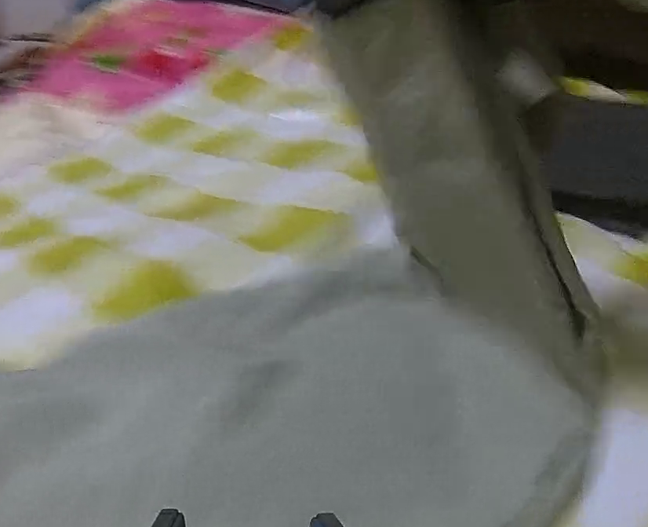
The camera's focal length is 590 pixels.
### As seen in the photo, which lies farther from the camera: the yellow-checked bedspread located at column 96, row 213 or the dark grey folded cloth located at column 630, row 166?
the yellow-checked bedspread

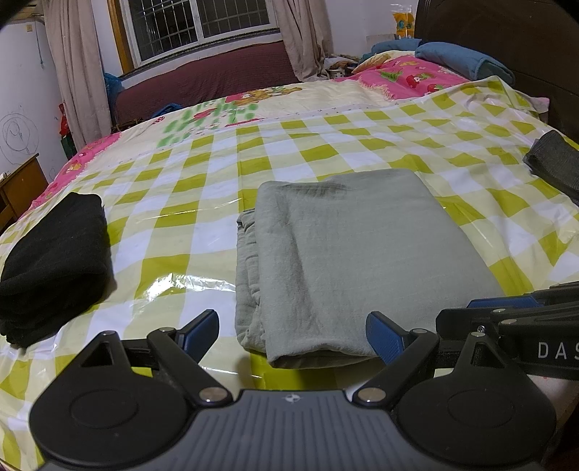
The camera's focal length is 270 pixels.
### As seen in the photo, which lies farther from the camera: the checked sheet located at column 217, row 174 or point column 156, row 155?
point column 156, row 155

